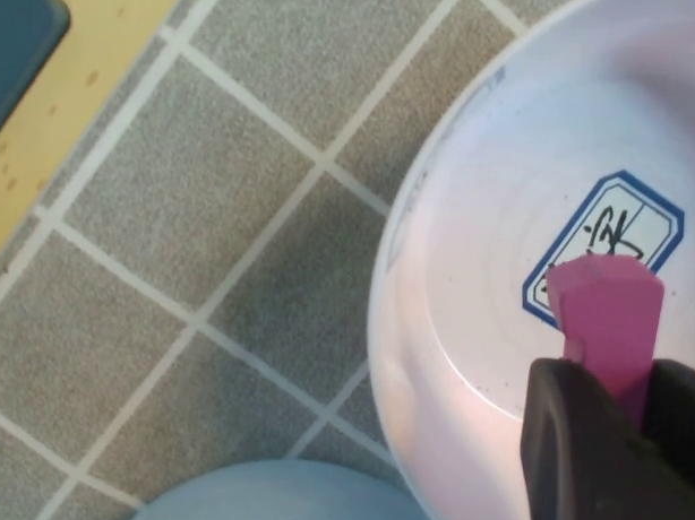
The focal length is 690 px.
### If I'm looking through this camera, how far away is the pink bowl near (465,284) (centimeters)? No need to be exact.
Around 15 cm.

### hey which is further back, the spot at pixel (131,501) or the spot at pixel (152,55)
The spot at pixel (131,501) is more distant.

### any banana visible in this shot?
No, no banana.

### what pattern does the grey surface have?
It has a grid of pale lines, like square tiles.

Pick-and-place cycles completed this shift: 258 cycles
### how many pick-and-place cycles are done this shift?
258 cycles have been completed this shift.

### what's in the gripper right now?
a pink block

